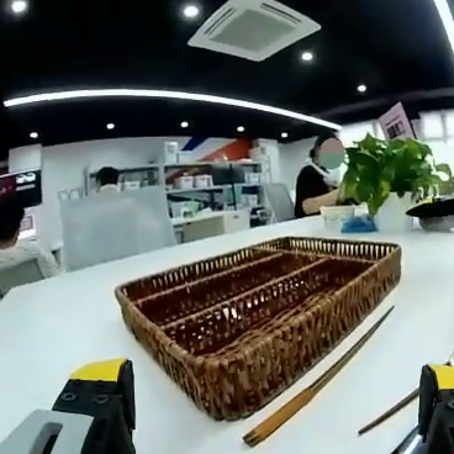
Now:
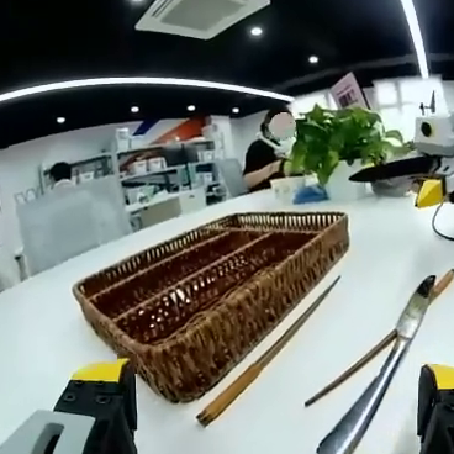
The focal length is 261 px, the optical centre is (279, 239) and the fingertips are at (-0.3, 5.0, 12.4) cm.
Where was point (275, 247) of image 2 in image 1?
[329, 273]
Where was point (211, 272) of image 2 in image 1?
[265, 291]
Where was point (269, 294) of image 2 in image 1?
[327, 319]
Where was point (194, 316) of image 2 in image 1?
[244, 334]
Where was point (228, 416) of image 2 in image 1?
[277, 439]
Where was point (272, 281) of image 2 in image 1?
[331, 306]
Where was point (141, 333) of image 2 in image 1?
[187, 344]
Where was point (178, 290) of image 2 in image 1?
[231, 306]
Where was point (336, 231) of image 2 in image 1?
[390, 262]
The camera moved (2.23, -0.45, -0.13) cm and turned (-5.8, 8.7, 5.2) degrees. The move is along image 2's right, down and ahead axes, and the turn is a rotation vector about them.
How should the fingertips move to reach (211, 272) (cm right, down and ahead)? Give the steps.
Match in image 1: (265, 291)
Lens distortion: too large to triangulate
Estimated depth ≈ 27.7 cm
Right of the camera ≈ -7.4 cm
Down from the camera ≈ 3.5 cm
From the fingertips = (right, down, depth) - fingertips = (-7.4, 3.5, 27.7) - (-0.3, 5.0, 12.4) = (-7.1, -1.5, 15.3) cm
Between the fingers? no
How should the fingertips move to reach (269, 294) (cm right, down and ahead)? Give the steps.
Match in image 1: (327, 319)
Lens distortion: too large to triangulate
Estimated depth ≈ 22.5 cm
Right of the camera = (x - centre x) × depth / focal length = (269 - 279) × 22.5 / 261 = -0.9 cm
Down from the camera = (y - centre y) × depth / focal length = (294 - 239) × 22.5 / 261 = 4.7 cm
From the fingertips = (right, down, depth) - fingertips = (-0.9, 4.7, 22.5) - (-0.3, 5.0, 12.4) = (-0.6, -0.3, 10.1) cm
Between the fingers? no
